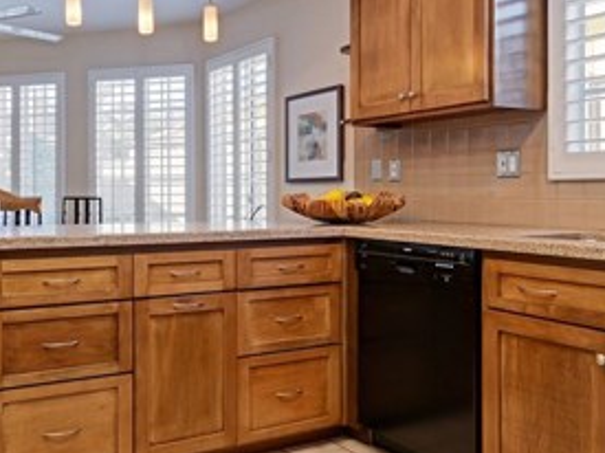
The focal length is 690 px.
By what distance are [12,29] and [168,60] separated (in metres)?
1.45

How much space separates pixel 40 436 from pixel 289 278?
1.11 metres

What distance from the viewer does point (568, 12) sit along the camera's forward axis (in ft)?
9.27

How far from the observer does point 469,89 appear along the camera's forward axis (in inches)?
111

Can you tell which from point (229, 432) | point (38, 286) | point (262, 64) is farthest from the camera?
point (262, 64)

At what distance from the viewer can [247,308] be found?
269cm

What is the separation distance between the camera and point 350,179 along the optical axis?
4.06 metres

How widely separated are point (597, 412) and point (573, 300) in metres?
0.31

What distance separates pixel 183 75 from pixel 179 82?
66 millimetres

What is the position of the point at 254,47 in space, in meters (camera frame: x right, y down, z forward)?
(-0.37, -1.30, 4.89)

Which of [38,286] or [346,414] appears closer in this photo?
[38,286]

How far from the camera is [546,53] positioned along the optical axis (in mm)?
2888

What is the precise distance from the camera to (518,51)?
9.29ft

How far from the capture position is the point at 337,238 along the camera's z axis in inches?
115

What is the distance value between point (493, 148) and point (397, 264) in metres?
0.81

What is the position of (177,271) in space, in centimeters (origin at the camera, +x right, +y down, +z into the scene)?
(-47, 16, 251)

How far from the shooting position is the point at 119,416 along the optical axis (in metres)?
2.41

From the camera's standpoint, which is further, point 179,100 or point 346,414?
point 179,100

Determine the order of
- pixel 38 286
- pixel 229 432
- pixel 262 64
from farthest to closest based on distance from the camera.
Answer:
pixel 262 64 > pixel 229 432 > pixel 38 286

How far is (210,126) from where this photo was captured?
5.43 meters

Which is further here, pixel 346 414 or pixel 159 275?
pixel 346 414

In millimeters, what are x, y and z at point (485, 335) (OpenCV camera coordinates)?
(589, 356, 2415)

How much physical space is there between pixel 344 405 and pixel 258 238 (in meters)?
0.84
